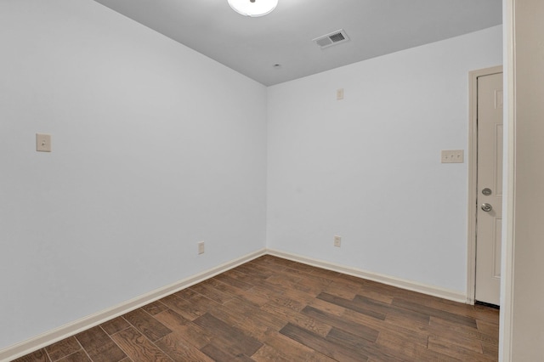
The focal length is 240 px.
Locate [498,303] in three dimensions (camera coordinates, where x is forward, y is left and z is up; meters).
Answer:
(2.07, -1.94, -1.05)

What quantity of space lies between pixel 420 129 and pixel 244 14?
1.93m

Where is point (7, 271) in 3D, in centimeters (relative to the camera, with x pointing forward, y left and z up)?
(148, 162, -55)

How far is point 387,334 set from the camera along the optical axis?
5.75 ft

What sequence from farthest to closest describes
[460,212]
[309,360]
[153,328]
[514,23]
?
1. [460,212]
2. [153,328]
3. [309,360]
4. [514,23]

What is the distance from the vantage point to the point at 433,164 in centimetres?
235

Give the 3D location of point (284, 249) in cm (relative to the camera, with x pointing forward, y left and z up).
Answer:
(339, -17, -96)

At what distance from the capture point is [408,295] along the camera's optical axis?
2336 millimetres

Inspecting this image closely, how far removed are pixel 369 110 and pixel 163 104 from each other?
2147 millimetres

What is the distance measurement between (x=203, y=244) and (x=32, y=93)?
186cm

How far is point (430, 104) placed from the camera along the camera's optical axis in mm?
2348

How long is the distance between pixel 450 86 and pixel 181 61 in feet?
8.51

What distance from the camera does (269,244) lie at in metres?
3.54

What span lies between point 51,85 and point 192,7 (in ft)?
3.74

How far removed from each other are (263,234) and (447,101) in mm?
2662

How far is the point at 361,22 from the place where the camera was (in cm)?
202

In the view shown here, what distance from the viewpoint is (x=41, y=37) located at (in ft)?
5.23

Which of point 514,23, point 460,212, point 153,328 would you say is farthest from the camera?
point 460,212

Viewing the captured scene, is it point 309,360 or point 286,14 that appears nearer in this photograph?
point 309,360

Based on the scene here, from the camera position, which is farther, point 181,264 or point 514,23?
point 181,264

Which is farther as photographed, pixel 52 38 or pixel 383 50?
pixel 383 50

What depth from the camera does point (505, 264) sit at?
100 cm

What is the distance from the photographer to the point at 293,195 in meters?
3.29
